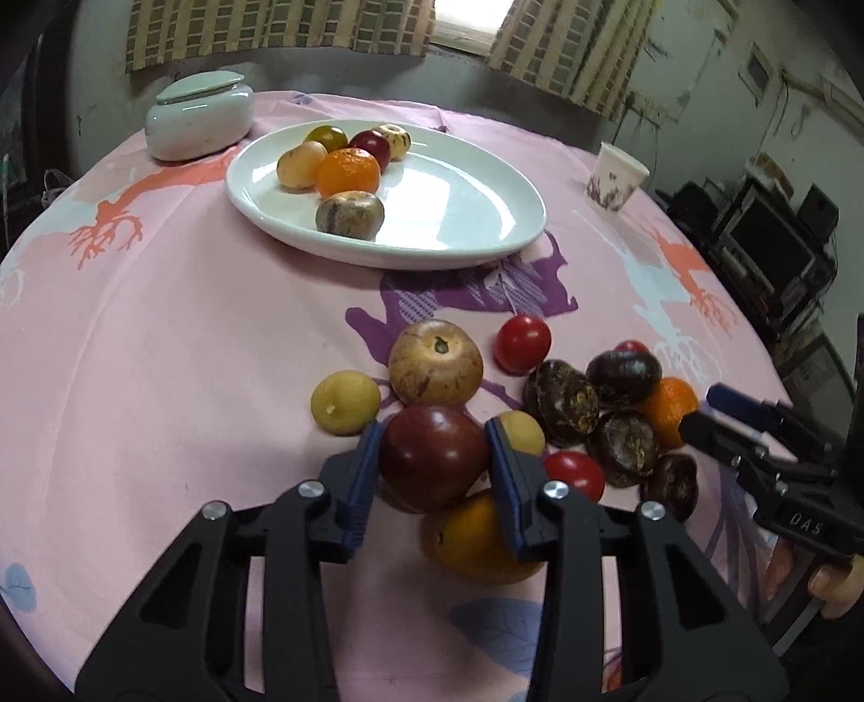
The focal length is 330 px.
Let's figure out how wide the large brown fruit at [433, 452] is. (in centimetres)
3.5 centimetres
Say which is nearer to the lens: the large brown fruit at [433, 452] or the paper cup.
the large brown fruit
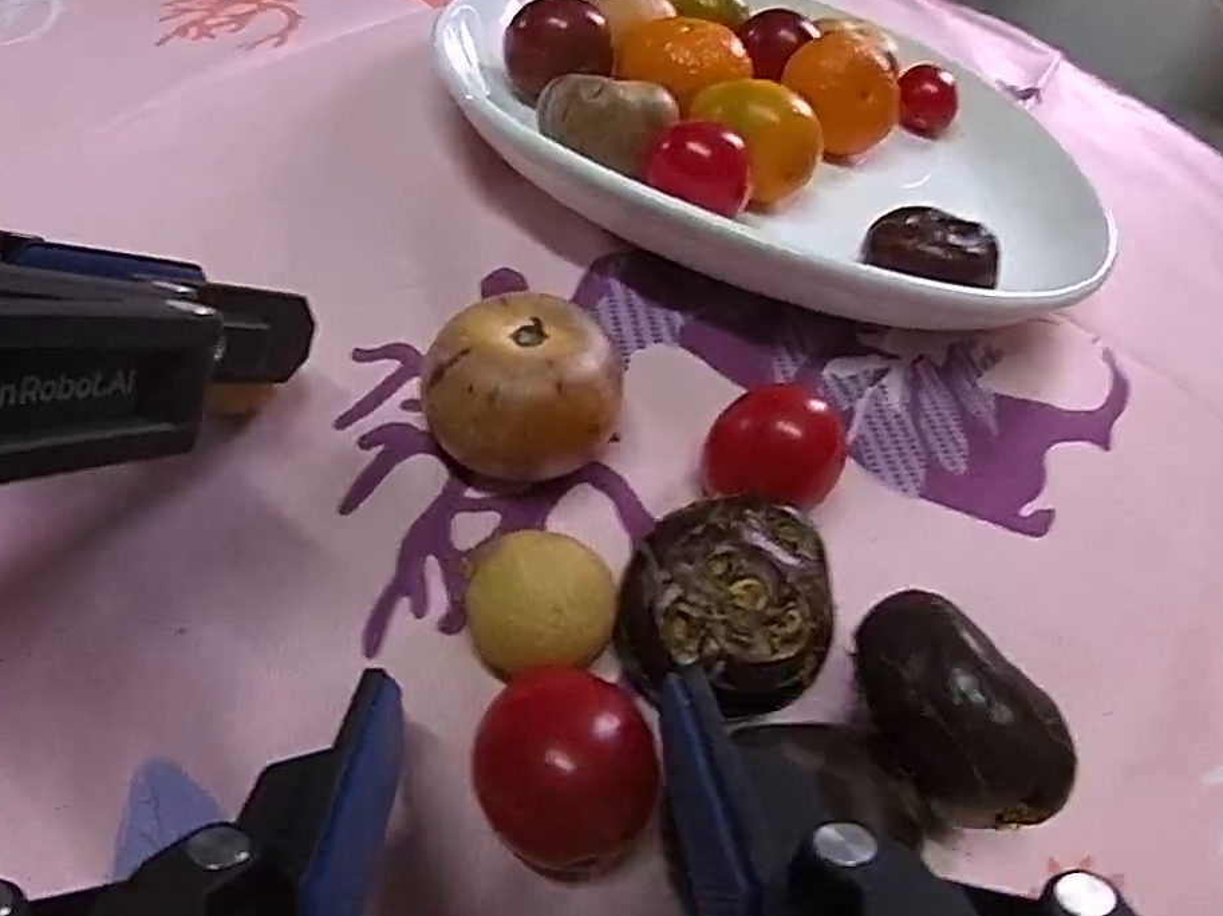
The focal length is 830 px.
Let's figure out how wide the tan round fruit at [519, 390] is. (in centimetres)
3.9 centimetres
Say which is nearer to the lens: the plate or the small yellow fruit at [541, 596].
the small yellow fruit
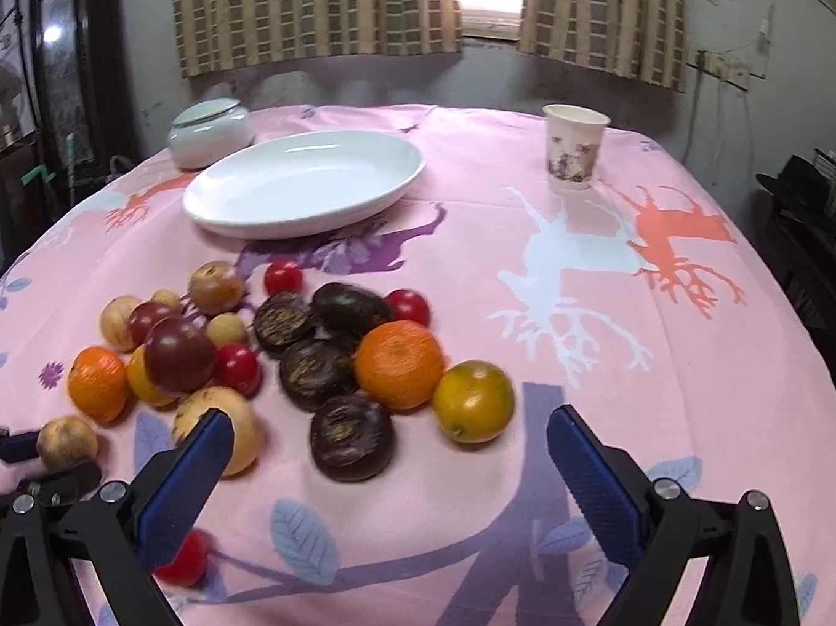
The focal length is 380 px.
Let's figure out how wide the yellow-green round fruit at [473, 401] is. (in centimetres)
3.6 centimetres
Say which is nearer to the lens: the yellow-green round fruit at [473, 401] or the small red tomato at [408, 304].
the yellow-green round fruit
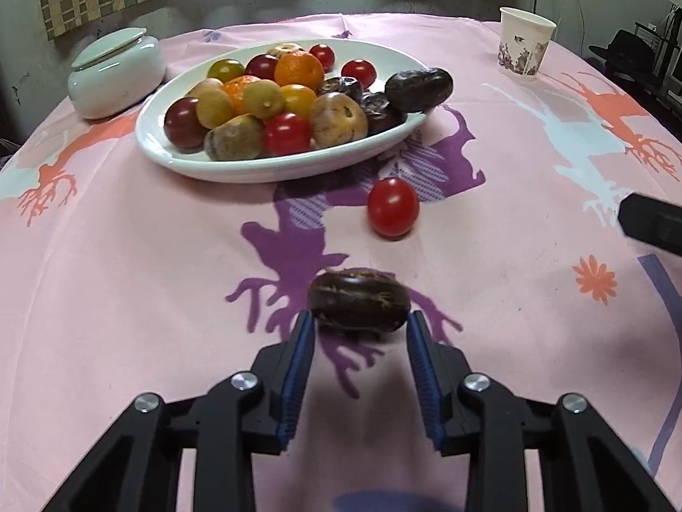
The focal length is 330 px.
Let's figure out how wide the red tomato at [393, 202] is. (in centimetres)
2.7 centimetres
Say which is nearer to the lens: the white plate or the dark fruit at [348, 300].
the dark fruit
